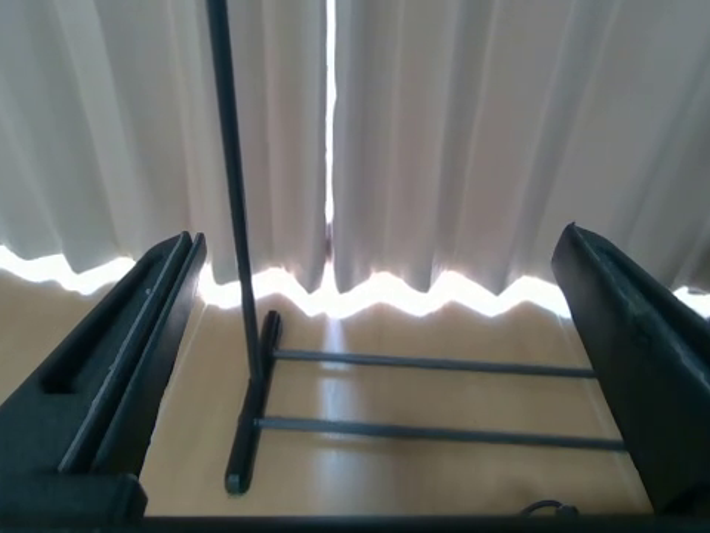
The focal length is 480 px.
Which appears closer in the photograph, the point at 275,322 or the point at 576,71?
the point at 576,71

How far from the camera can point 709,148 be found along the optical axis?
2.911ft

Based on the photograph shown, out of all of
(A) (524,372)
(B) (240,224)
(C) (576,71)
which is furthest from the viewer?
(A) (524,372)

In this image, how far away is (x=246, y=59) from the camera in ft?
2.73

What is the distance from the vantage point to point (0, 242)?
1.13 meters

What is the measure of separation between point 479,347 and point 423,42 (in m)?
0.60

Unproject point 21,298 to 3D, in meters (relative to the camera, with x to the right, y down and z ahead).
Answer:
(-0.774, 0.073, 1.081)

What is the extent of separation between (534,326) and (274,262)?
23.64 inches

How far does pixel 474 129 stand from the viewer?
89.2cm

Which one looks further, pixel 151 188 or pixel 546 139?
pixel 151 188

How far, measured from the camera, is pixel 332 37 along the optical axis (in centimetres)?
78.8

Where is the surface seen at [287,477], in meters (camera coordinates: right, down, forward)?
(-0.111, 0.345, 0.780)

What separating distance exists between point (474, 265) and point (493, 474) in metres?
0.44

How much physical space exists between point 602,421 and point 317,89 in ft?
2.59

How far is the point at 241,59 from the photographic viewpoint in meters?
0.83

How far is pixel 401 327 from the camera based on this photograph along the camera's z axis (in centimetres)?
105.1

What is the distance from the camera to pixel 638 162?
902mm

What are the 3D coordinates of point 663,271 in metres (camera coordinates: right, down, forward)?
(0.666, 0.011, 1.047)

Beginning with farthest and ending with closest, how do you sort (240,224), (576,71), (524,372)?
(524,372) > (576,71) > (240,224)

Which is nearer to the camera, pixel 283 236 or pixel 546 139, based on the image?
pixel 546 139

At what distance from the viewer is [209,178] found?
947mm

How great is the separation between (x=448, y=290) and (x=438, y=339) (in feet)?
0.44

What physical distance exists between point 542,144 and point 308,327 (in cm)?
58.9
